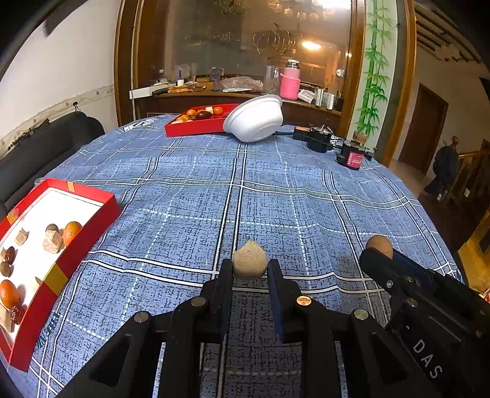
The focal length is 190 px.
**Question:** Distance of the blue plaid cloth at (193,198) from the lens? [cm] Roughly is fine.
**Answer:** The blue plaid cloth at (193,198) is at a depth of 24 cm.

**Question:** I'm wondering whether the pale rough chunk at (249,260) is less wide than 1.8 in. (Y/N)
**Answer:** Y

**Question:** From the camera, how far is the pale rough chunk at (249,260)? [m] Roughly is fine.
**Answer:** From where the picture was taken, the pale rough chunk at (249,260) is about 0.12 m away.

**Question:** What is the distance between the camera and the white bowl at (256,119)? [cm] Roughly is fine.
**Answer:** In camera coordinates, the white bowl at (256,119) has a depth of 34 cm.

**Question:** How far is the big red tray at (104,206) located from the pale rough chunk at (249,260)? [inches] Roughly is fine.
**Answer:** The estimated distance from the pale rough chunk at (249,260) to the big red tray at (104,206) is 7 in.

